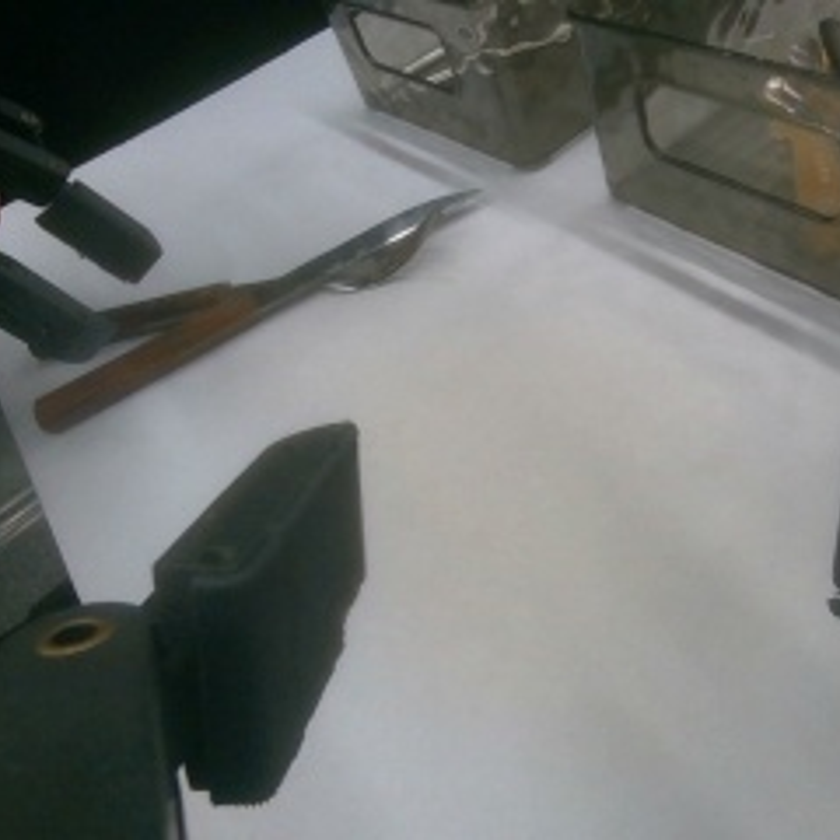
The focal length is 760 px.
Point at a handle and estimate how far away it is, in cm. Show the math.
Position in the image: (71, 404)
Edge pixels: (41, 420), (254, 305)
Apparent size = sqrt((254 - 41)**2 + (420 - 305)**2) = 242 px
Actual size ~ 9.4 cm
Distance = focal length * actual size / apparent size = 760 * 9.4 / 242 = 29.5 cm
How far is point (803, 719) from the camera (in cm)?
17.1
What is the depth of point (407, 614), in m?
0.214
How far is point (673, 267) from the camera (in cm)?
28.0
